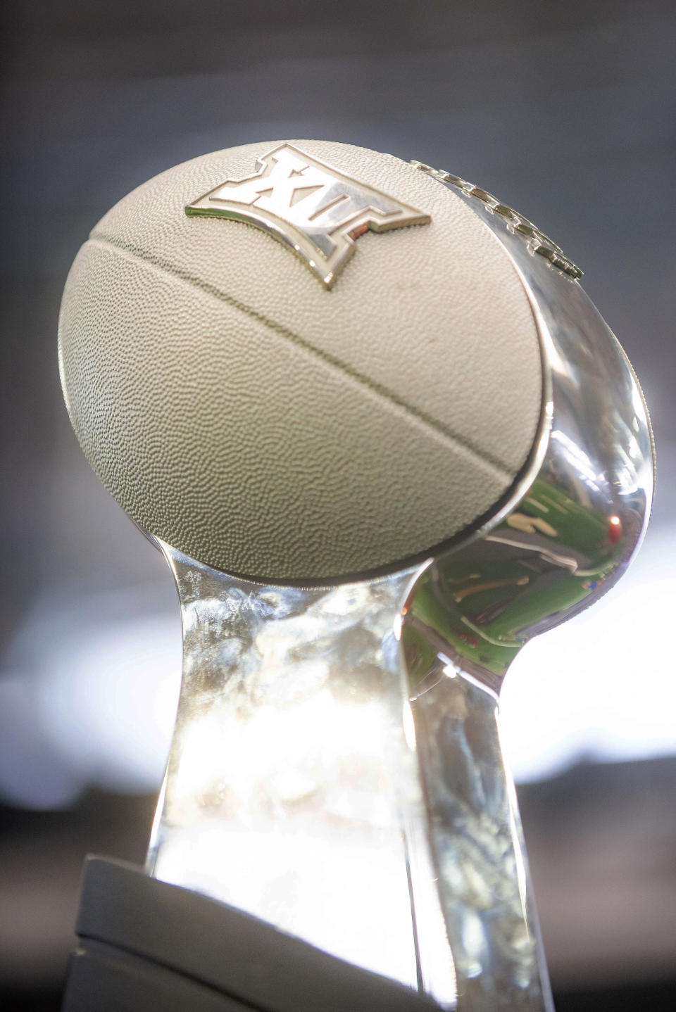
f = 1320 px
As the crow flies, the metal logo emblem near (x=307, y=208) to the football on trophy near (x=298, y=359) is 0.063 metres.
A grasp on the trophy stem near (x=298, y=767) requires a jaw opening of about 0.099 metres.
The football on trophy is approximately 0.169 metres in width.
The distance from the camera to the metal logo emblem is 0.512 metres.
